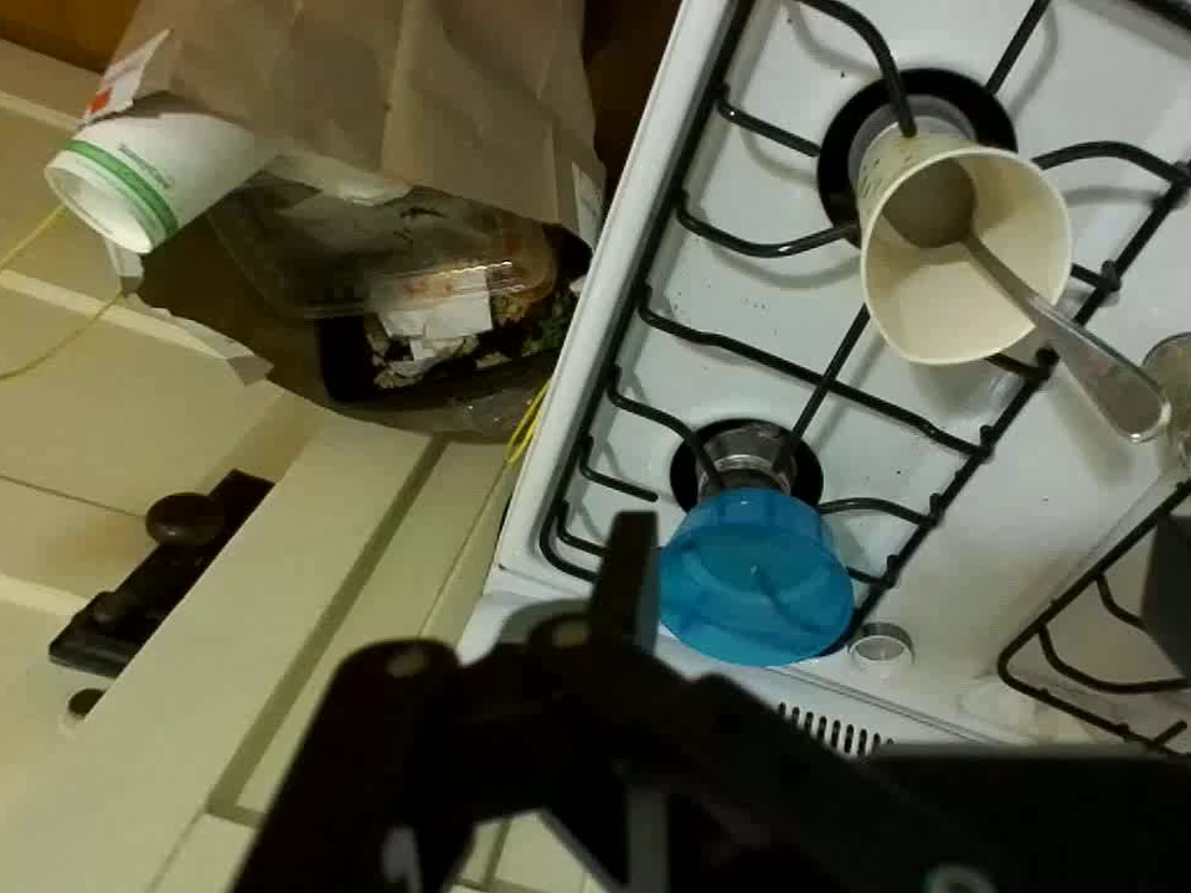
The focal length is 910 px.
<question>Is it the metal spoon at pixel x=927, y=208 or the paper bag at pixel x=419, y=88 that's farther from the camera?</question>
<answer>paper bag</answer>
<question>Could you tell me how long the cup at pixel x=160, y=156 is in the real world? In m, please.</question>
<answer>0.089</answer>
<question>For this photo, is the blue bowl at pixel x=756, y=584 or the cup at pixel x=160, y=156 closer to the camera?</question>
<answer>cup</answer>
